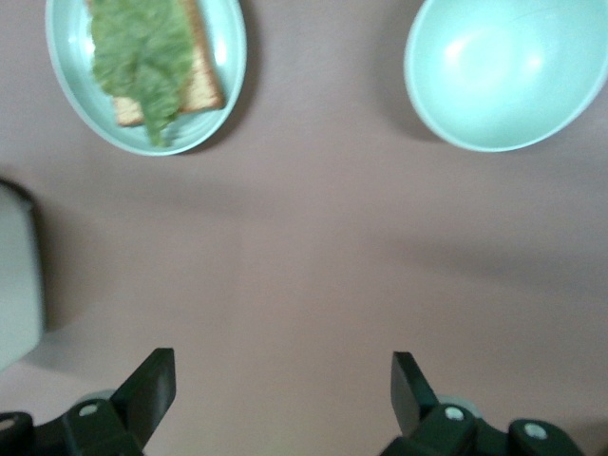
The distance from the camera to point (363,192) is 365 millimetres.
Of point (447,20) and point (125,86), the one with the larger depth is point (125,86).
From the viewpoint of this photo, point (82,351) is 523 millimetres away.
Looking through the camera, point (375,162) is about 352 millimetres away.
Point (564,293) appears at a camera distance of 357 millimetres.
